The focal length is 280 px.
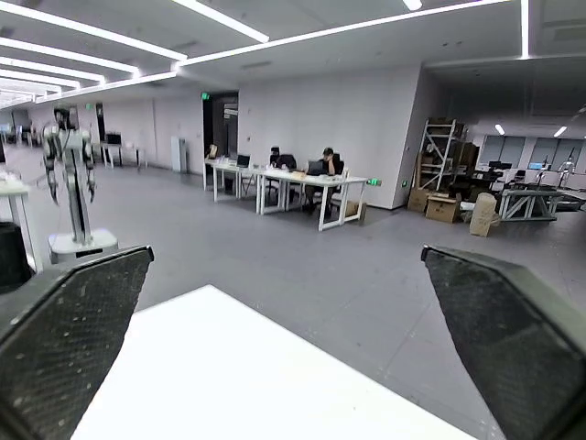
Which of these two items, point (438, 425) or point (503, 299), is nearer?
point (503, 299)

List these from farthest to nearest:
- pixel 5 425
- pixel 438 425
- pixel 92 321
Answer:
1. pixel 438 425
2. pixel 92 321
3. pixel 5 425

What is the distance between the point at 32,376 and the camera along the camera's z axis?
5.0 cm

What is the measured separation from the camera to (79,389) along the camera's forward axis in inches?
2.51

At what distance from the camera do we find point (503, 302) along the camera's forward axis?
0.06m

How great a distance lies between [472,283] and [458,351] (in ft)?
0.07

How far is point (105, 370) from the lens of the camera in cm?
7.5

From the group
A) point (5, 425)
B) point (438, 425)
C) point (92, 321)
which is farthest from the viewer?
point (438, 425)

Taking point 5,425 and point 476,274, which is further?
point 476,274

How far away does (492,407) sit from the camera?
0.213ft

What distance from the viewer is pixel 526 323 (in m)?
0.06

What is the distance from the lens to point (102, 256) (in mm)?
78

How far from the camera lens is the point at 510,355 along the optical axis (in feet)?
0.20

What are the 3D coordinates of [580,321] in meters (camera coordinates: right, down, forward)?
(0.053, 0.015, 0.050)

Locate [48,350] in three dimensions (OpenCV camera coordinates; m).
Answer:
(-0.048, 0.022, 0.055)

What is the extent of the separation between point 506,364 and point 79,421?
0.10 meters

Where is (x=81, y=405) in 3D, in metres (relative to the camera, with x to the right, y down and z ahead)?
(-0.048, 0.039, 0.064)

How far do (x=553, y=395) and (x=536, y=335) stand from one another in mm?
11

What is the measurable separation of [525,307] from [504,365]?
0.01 metres

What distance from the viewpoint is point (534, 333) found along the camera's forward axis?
5.4 cm
